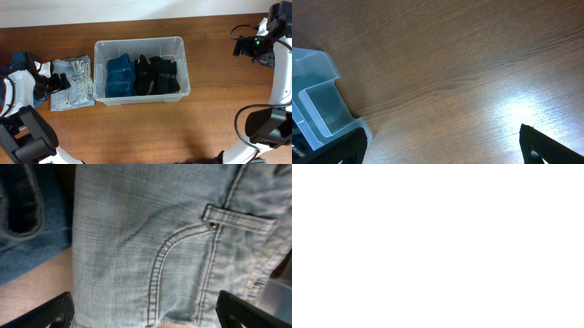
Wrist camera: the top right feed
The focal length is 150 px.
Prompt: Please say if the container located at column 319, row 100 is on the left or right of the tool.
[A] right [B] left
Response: B

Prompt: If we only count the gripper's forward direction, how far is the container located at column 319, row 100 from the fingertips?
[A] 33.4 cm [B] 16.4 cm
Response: B

